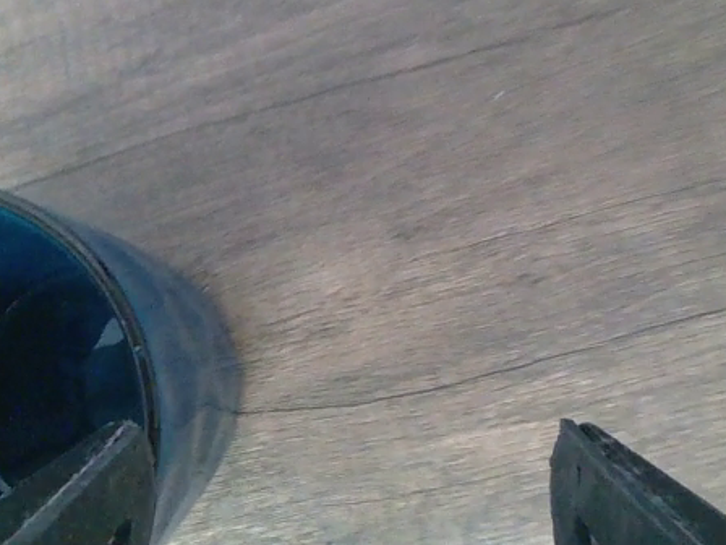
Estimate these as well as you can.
Check whether the distance from the camera to the surface at (229, 80) is below 130 millimeters.
A. Yes
B. No
=> B. No
From the camera, how far is the surface at (694, 198)?
A. 100 millimeters
B. 194 millimeters
=> B. 194 millimeters
camera to the surface at (42, 34) distance pls
A. 358 millimeters
B. 111 millimeters
C. 642 millimeters
D. 200 millimeters
=> D. 200 millimeters
How far does the camera sit from the surface at (696, 296)?
A. 1111 millimeters
B. 343 millimeters
C. 191 millimeters
D. 618 millimeters
=> C. 191 millimeters
I want to know how far the surface at (341, 23) is from the camera.
A. 200 millimeters
B. 339 millimeters
C. 69 millimeters
D. 118 millimeters
=> A. 200 millimeters
Determine whether the surface at (655, 297) is positioned at a distance of less than 300 millimeters from the camera.
A. No
B. Yes
=> B. Yes
is the camera less than 80 millimeters away from the surface at (328, 466)
A. No
B. Yes
=> A. No
How far from the surface at (696, 296) is the surface at (341, 23)?
A. 32 millimeters
B. 138 millimeters
C. 52 millimeters
D. 84 millimeters
=> B. 138 millimeters
